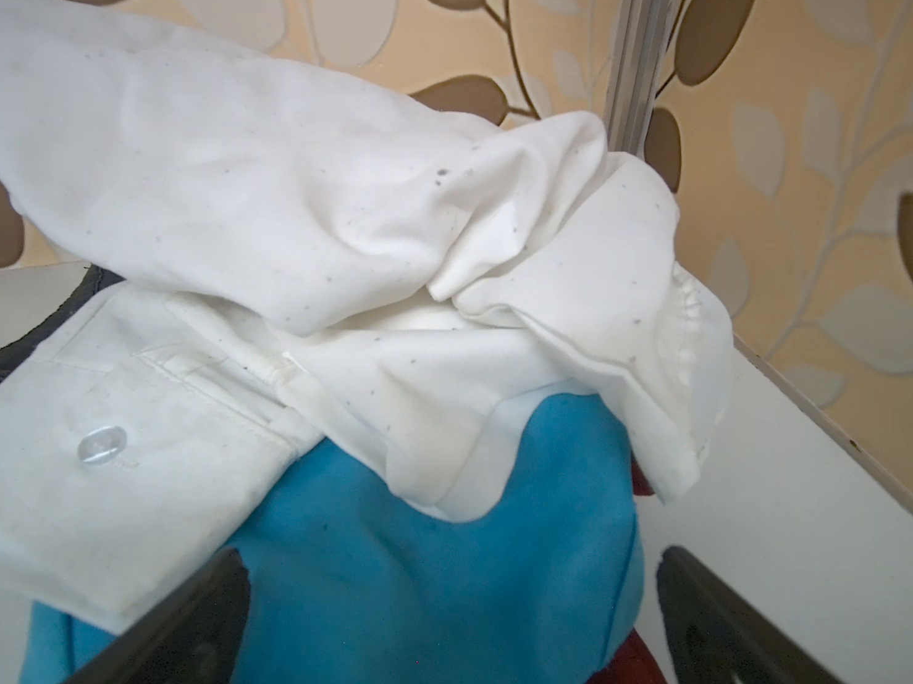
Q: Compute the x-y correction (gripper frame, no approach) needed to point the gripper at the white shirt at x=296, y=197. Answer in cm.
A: Left: 4.6 cm / up: 6.5 cm
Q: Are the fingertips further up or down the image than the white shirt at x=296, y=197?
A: Down
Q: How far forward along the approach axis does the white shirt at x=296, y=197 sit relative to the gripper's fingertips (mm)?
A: 73 mm
